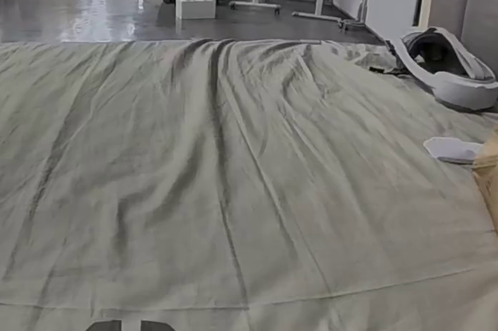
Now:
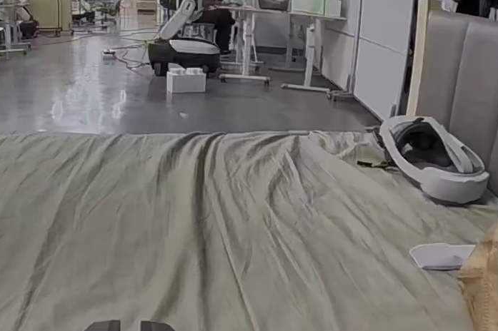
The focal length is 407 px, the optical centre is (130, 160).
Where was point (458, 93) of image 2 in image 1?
[469, 8]
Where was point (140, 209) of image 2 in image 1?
[155, 99]
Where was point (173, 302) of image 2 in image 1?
[191, 174]
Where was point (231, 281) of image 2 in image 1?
[249, 158]
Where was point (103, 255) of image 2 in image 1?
[120, 137]
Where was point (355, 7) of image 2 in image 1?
out of view
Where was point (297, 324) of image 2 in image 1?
[316, 197]
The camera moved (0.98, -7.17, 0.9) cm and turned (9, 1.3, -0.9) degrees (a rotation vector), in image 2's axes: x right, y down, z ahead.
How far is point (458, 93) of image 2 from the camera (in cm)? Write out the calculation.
Match in image 1: (469, 8)
Lens distortion: too large to triangulate
Depth ≈ 72.4 cm
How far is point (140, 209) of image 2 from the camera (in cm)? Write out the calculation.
Match in image 1: (155, 99)
Lens distortion: small
Without the rotation = (155, 99) rotated by (-9, -1.3, 0.9) degrees = (146, 164)
Shift in y = 164 - 209 = -45 px
Pixels from centre = 164 - 160 = 4 px
Depth = (focal length × move down - pixels from centre × move ahead) / shift = (407 × (-7.17) - 4 × 0.9) / (-45) = (-2918.19 - 3.6) / (-45) = -2921.79 / (-45) = 64.9 cm
